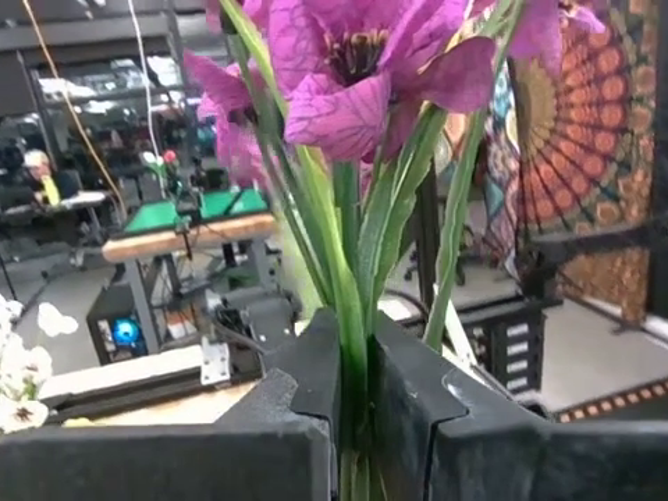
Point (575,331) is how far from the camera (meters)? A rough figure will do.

2.5 metres

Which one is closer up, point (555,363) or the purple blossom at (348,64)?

the purple blossom at (348,64)

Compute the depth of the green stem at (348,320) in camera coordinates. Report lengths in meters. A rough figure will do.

0.1 metres

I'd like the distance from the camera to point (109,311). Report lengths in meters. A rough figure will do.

2.1 metres

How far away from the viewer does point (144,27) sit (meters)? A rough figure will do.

3.7 metres

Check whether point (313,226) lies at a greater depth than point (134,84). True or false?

false

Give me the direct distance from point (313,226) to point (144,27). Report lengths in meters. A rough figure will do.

4.4 metres

